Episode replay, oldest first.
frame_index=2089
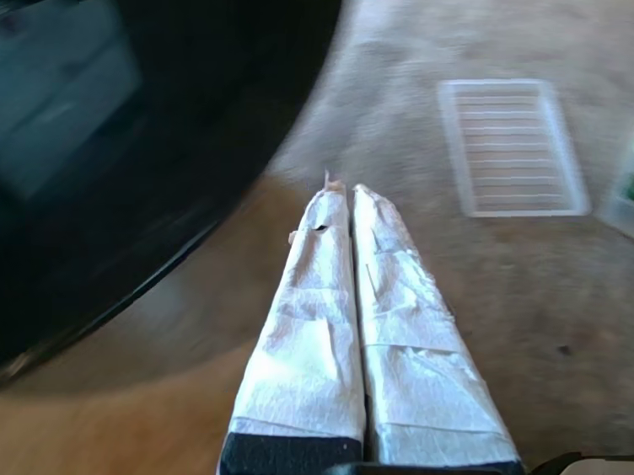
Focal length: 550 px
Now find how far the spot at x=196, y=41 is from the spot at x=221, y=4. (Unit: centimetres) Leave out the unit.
4.6

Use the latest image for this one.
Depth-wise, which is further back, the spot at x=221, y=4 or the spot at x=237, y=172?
spot at x=221, y=4

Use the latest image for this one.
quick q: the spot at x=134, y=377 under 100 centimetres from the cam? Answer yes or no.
yes

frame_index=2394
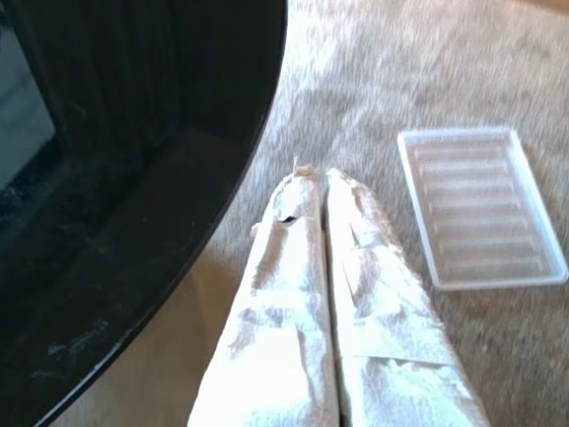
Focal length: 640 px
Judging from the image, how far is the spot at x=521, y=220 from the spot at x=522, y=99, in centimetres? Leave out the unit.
25.2

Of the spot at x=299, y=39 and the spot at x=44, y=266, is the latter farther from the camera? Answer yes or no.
no

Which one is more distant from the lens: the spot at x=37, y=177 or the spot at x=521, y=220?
spot at x=521, y=220

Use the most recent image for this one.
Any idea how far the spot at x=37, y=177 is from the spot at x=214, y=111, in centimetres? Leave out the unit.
12.5

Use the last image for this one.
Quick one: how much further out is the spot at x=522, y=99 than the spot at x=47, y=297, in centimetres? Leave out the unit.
72.9

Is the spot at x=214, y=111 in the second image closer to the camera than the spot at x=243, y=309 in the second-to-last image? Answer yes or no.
yes

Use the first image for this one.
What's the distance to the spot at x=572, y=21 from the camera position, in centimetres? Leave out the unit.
108.6

